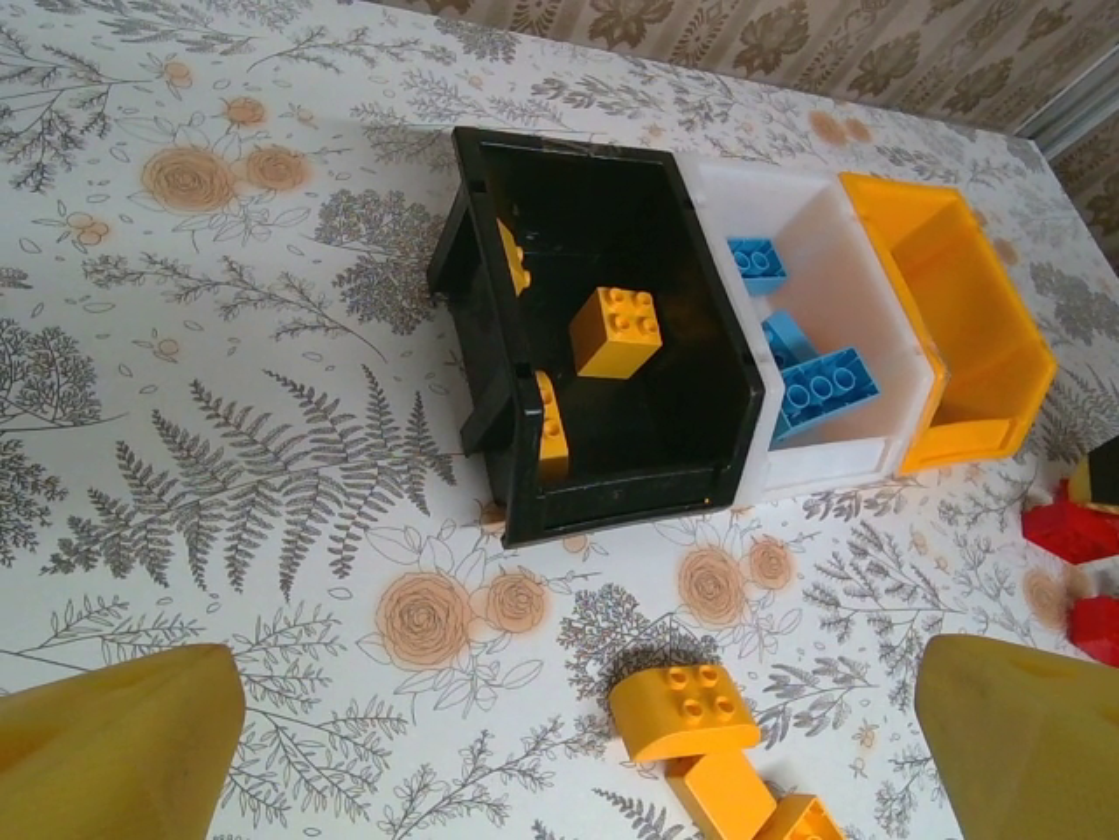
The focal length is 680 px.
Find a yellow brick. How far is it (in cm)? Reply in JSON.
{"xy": [616, 331], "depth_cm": 33.8}
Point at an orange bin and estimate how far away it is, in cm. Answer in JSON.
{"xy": [992, 363], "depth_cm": 44.3}
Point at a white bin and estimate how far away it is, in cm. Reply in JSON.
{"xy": [836, 293], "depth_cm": 40.5}
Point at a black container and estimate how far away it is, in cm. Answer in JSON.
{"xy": [597, 214], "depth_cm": 36.9}
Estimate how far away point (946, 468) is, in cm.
45.9
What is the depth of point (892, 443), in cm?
37.6
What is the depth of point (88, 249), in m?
0.296
